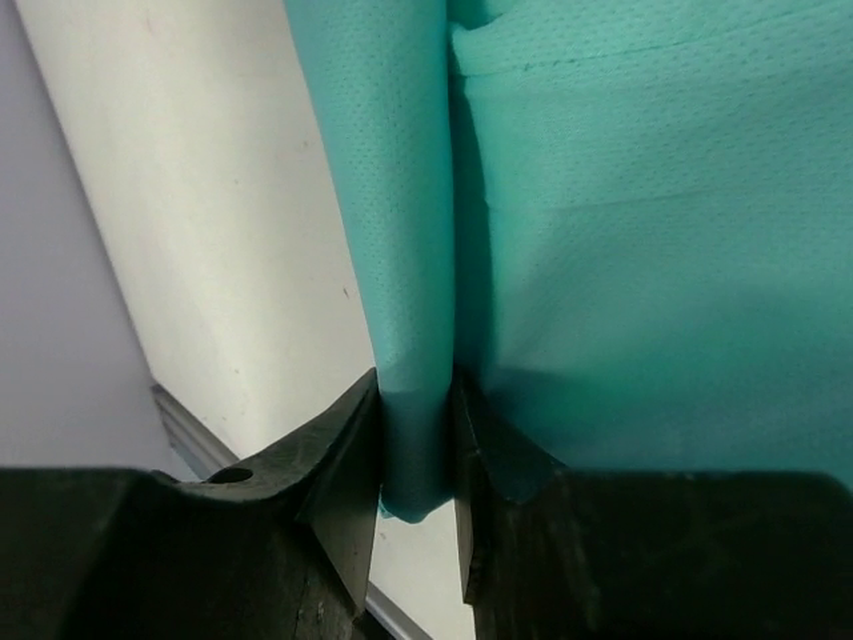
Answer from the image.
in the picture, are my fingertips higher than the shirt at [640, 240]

no

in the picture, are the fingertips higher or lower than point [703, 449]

higher

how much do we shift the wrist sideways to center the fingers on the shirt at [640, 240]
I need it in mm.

right by 42 mm

